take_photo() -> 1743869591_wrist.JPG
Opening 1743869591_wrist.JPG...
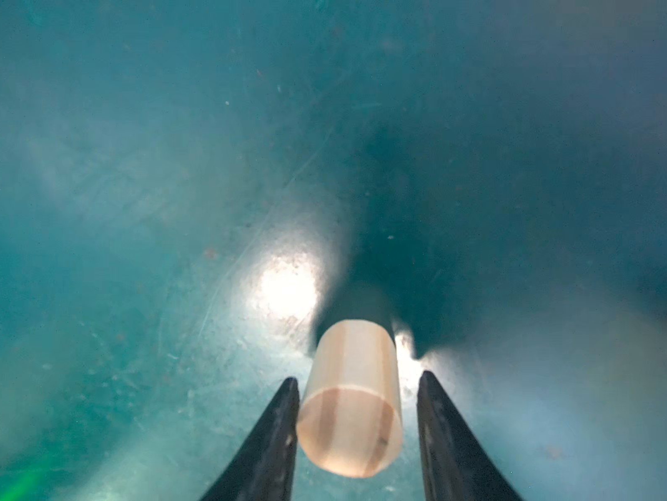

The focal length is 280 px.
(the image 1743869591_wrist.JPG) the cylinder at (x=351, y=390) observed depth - 0.078 metres
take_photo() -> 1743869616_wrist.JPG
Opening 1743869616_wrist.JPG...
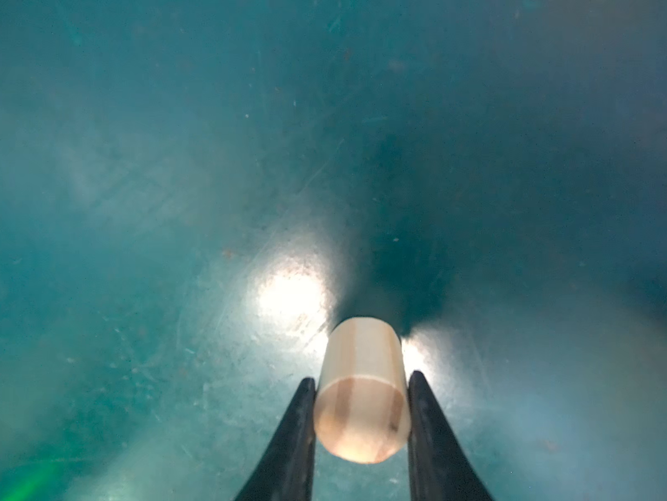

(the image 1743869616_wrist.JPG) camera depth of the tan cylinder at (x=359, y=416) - 0.082 metres
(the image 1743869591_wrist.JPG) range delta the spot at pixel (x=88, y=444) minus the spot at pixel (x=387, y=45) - 0.071 metres
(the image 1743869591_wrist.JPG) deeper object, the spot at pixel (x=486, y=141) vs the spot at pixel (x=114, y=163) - the spot at pixel (x=114, y=163)
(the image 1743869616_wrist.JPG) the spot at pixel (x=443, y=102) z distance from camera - 0.083 metres
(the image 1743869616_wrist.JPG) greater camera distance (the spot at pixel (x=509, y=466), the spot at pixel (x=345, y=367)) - the spot at pixel (x=509, y=466)
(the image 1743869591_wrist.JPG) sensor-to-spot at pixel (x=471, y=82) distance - 0.074 metres
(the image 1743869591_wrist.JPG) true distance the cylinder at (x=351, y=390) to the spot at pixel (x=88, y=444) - 0.145 metres
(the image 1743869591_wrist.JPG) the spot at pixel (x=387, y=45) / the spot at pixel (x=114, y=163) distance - 0.096 metres
